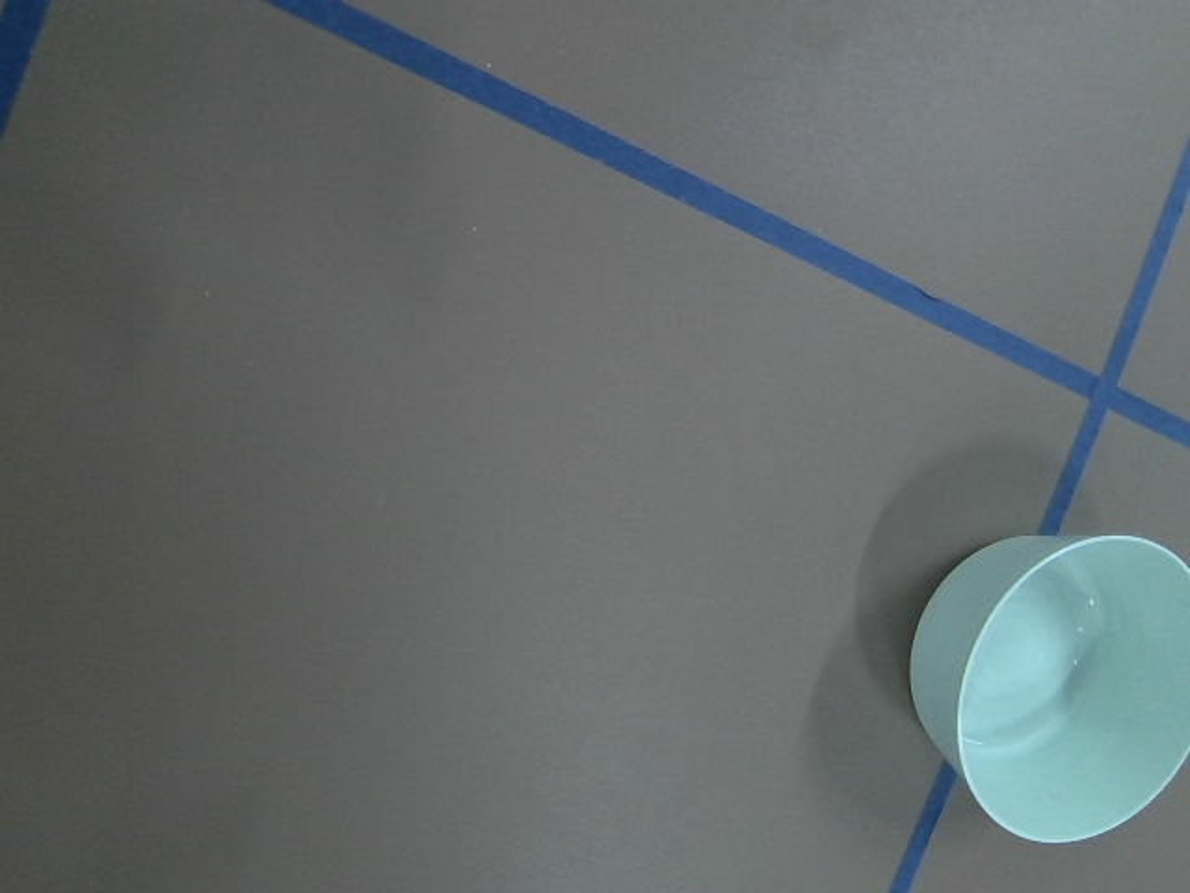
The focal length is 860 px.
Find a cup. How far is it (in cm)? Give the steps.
Position in the image: (1051, 642)
Endpoints: (1050, 536), (1050, 841)
Size in pixels = 841 - 536 = 305 px
True size ~ 11.6 cm
Depth = focal length * true size / size in pixels = 860 * 11.6 / 305 = 32.7 cm
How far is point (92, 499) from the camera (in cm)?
26.1
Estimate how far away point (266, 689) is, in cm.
28.2
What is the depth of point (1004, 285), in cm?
33.4
